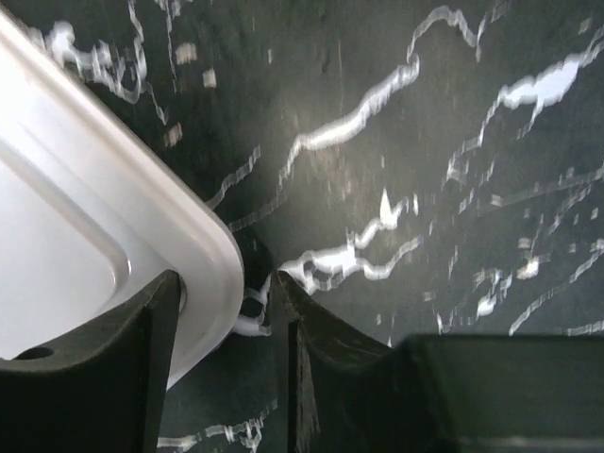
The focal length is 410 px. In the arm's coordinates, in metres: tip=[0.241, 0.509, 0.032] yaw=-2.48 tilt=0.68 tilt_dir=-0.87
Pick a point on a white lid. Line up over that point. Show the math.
White lid: pixel (14, 189)
Spot straight below the gripper: (223, 276)
Gap right in the image ≈ -0.076 m
Gap up in the image ≈ 0.033 m
Image right, in the arm's axes = (cos(yaw), sin(yaw)) = (cos(-2.48), sin(-2.48)) = (-0.789, -0.614)
Image up, in the arm's axes = (-sin(yaw), cos(yaw)) = (0.614, -0.789)
Move = gap right * image right + gap up * image up = -0.076 * (-0.789, -0.614) + 0.033 * (0.614, -0.789) = (0.080, 0.021) m
New position = tip + move = (0.241, 0.509) + (0.080, 0.021) = (0.321, 0.530) m
Distance to move = sqrt(0.080^2 + 0.021^2) = 0.083 m
Lined up before moving (within 0.02 m)? 0.083 >= 0.02, so no
